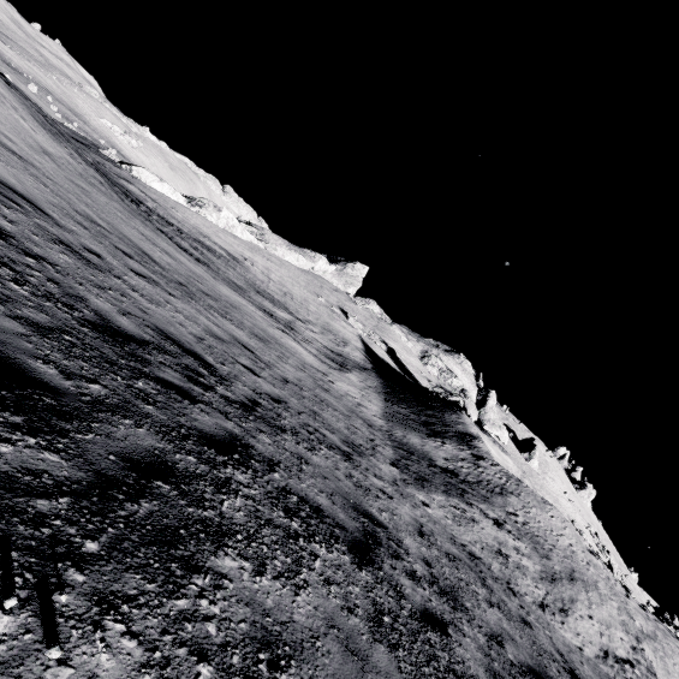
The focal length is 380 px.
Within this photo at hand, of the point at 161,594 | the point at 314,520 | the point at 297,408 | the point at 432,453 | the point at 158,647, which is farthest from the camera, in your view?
the point at 432,453

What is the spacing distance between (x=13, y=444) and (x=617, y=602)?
21.1m

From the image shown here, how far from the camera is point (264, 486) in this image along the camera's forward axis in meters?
4.11

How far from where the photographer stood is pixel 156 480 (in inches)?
107

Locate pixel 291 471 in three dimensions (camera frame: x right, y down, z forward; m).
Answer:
(-0.66, 1.80, 5.25)

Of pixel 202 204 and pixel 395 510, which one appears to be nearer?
pixel 395 510

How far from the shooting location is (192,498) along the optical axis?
9.36ft

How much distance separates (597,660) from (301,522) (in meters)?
12.3

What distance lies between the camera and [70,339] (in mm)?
3730

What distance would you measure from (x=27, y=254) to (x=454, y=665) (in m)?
6.86

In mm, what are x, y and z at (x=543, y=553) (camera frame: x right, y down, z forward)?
(7688, 8078, 15060)

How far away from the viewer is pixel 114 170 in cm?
2347

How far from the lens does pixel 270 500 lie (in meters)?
3.92

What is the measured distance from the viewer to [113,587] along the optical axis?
1742mm

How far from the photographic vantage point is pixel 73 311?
175 inches

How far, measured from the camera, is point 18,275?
4125mm

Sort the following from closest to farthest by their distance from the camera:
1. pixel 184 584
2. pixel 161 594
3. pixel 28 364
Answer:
pixel 161 594, pixel 184 584, pixel 28 364

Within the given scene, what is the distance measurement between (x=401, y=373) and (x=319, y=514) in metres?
33.2

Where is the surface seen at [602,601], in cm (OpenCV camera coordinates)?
(964, 963, 1479)

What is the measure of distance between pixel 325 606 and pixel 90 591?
6.46 feet

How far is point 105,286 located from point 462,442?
1916 cm

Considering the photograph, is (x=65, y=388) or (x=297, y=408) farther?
(x=297, y=408)
